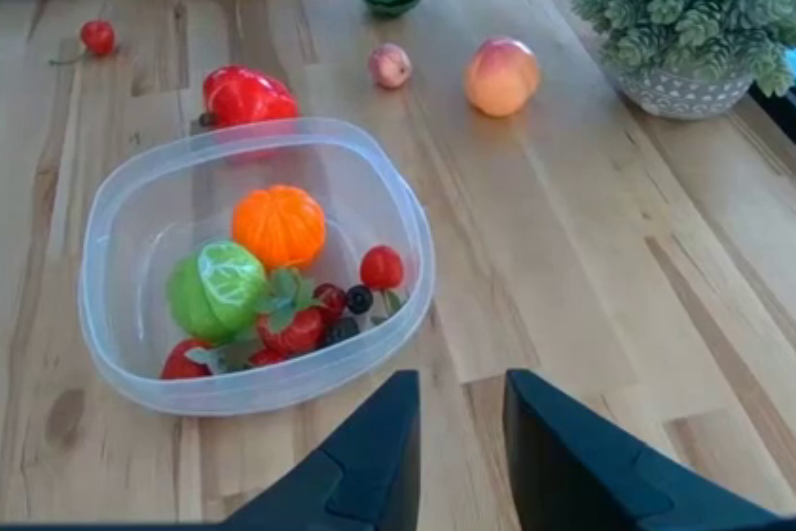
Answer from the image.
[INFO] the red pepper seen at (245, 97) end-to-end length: 5.6 cm
